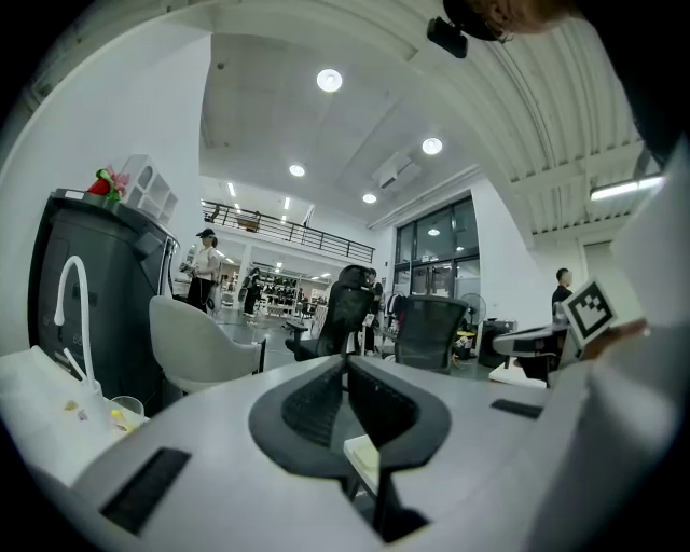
**Measure how far pixel (432, 287) and pixel (481, 344) are from each other. (Unit: meters)**
They're about 2.52 metres apart.

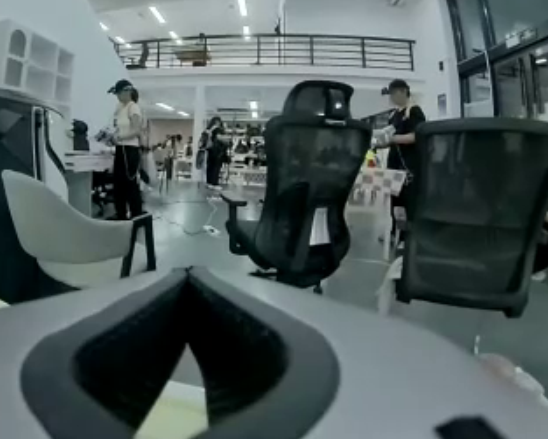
**Measure how far pixel (300, 14) and pixel (69, 20) are from each other. (Unit: meters)**
They're about 5.31 metres apart.

